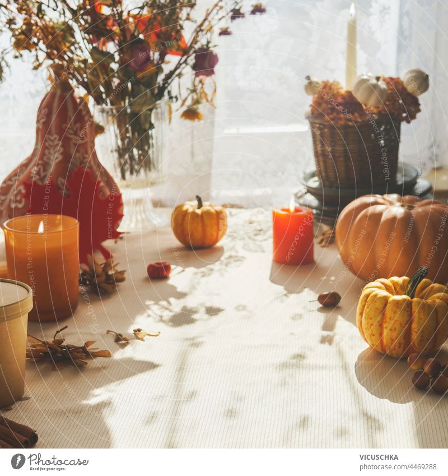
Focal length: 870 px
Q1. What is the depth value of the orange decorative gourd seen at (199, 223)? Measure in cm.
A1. It's roughly 130.7 cm from the lens.

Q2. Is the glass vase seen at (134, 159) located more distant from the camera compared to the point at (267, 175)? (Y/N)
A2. N

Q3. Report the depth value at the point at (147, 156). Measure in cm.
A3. Roughly 138.4 cm from the viewpoint.

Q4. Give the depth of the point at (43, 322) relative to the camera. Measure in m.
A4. About 1.084 m.

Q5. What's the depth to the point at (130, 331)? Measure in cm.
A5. Its depth is about 107.3 cm.

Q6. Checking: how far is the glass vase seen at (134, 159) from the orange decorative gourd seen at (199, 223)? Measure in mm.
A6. About 167 mm, straight-line.

